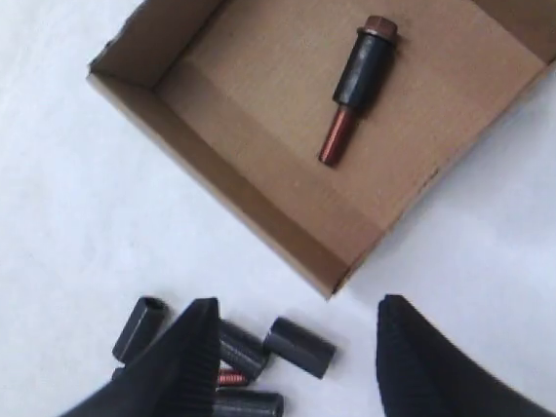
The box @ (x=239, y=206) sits 0.211 m from the camera.
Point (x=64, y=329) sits 0.298 m from the camera.
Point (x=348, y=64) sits 0.230 m from the camera.
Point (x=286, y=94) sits 0.253 m from the camera.
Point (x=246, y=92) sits 0.259 m from the camera.
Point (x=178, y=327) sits 0.101 m from the camera.
